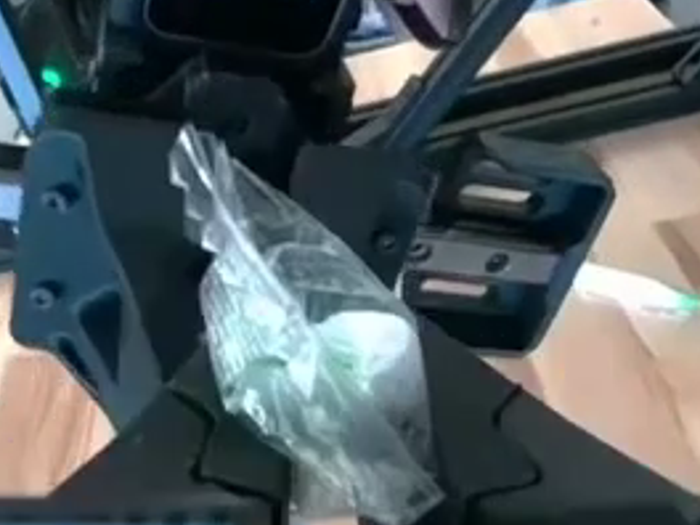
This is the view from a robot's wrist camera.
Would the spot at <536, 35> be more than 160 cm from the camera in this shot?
no
